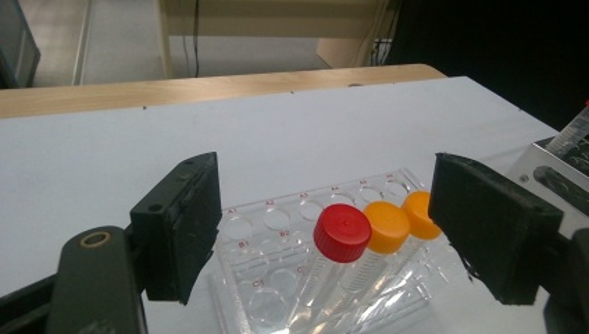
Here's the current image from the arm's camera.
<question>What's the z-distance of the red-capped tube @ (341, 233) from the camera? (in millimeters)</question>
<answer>111</answer>
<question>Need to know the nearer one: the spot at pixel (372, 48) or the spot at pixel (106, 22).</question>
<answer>spot at pixel (372, 48)</answer>
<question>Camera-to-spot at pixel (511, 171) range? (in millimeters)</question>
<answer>320</answer>
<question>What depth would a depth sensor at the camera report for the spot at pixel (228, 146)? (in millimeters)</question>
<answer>335</answer>
